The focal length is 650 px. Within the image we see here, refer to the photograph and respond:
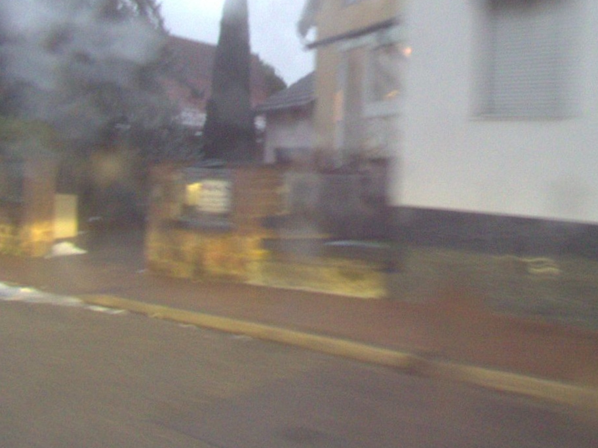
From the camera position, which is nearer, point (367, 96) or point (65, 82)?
point (367, 96)

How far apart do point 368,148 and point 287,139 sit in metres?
7.33

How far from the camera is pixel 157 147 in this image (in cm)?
1916

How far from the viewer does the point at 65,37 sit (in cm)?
1783

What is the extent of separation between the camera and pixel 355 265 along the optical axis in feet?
25.3

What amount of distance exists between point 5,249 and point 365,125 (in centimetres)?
698

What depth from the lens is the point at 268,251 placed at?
839cm

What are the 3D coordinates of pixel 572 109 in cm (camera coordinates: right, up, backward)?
(252, 102, -578)

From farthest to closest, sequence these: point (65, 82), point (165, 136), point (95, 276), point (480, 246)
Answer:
point (165, 136), point (65, 82), point (95, 276), point (480, 246)

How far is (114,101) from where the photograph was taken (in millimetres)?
18944

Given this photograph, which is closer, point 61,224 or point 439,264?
point 439,264

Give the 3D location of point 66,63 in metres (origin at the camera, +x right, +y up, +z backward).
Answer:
(-6.25, 4.23, -17.86)

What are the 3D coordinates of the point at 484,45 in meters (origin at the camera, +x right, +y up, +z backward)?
(1.86, 1.73, -6.30)

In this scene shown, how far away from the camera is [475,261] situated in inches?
255

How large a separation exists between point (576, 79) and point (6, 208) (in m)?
10.4

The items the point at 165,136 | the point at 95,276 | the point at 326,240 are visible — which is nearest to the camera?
the point at 326,240

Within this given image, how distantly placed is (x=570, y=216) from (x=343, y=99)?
24.8 feet

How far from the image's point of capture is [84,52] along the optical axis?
18.8 meters

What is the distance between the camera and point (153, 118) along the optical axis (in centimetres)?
2011

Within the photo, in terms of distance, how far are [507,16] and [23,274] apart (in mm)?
8162

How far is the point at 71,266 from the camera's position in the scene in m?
11.6

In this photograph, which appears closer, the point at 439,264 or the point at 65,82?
the point at 439,264

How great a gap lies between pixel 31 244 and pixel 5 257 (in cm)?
86
